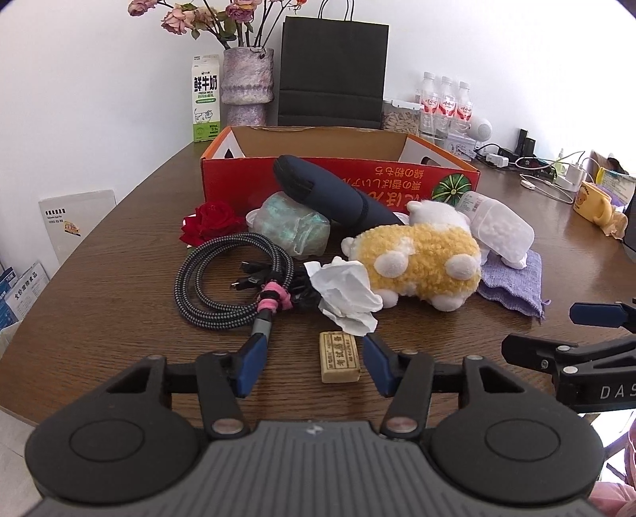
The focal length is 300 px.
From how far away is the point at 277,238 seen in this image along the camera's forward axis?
0.24 m

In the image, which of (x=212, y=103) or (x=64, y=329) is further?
(x=212, y=103)

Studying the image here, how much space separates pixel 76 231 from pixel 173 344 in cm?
110.5

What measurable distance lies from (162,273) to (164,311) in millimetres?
49

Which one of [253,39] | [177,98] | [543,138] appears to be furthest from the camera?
[543,138]

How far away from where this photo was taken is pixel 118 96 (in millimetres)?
644

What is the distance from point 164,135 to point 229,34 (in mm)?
370

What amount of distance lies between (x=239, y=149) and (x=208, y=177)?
221 mm

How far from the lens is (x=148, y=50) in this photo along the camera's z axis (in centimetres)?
58.1

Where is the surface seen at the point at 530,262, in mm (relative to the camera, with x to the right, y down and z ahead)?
(247, -4, 277)

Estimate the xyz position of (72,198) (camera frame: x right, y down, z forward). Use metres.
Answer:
(-0.896, -0.249, 0.803)

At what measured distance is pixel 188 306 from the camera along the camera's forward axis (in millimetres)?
196

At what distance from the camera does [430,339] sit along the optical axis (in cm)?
19.6

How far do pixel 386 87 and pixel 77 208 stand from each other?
113.3 cm

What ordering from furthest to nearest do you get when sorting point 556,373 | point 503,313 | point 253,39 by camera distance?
point 253,39 > point 503,313 > point 556,373

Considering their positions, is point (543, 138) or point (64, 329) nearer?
point (64, 329)

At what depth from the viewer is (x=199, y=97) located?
614mm

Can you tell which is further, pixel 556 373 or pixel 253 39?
pixel 253 39

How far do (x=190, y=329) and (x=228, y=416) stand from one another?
14.5 centimetres

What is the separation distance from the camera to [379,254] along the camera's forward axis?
196 millimetres

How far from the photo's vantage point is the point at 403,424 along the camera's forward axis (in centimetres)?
6.0

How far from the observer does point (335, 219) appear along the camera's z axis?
241 mm

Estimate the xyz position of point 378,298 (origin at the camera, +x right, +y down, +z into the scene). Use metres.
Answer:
(0.041, 0.021, 0.190)
